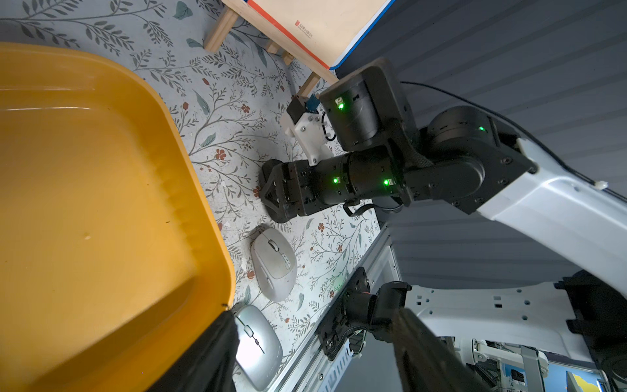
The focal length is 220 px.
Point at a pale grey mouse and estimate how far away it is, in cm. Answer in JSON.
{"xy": [260, 350], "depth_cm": 28.3}
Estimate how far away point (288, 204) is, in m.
0.274
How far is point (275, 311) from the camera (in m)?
0.336
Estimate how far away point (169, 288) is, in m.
0.235
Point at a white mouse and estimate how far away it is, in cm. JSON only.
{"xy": [271, 249], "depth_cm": 31.1}
